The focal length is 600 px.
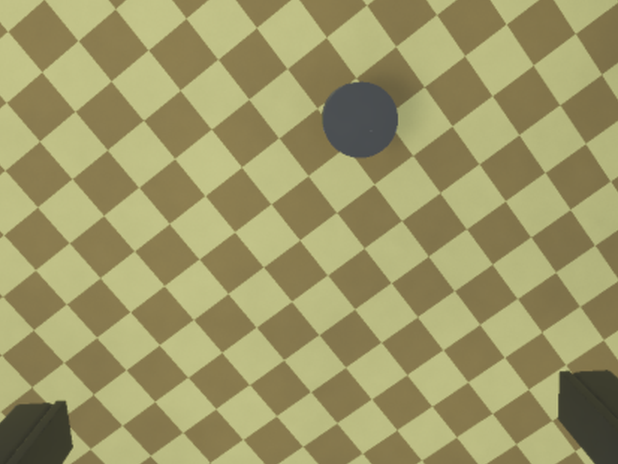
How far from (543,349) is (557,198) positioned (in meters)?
0.067

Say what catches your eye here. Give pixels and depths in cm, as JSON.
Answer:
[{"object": "cap", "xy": [359, 118], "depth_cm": 22.1}]

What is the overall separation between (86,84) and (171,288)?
90 mm

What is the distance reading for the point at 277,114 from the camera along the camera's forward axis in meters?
0.240

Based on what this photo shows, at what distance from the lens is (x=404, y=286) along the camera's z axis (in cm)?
25.8

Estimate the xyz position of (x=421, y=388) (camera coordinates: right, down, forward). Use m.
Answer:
(0.050, 0.070, 0.269)

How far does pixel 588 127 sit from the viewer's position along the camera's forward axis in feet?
0.795

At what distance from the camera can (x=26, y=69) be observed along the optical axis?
235 mm

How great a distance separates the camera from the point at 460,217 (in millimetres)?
251

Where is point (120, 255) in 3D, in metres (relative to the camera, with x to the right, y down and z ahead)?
(-0.080, 0.010, 0.253)

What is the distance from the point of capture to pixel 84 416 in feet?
0.889

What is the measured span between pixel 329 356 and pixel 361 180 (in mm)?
79

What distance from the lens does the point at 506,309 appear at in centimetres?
26.0

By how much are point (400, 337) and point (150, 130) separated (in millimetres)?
137

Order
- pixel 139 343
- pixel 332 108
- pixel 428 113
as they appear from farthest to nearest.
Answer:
pixel 139 343
pixel 428 113
pixel 332 108

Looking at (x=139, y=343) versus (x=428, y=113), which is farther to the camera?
(x=139, y=343)

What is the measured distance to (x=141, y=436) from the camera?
273 mm

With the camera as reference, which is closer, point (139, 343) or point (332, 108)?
point (332, 108)
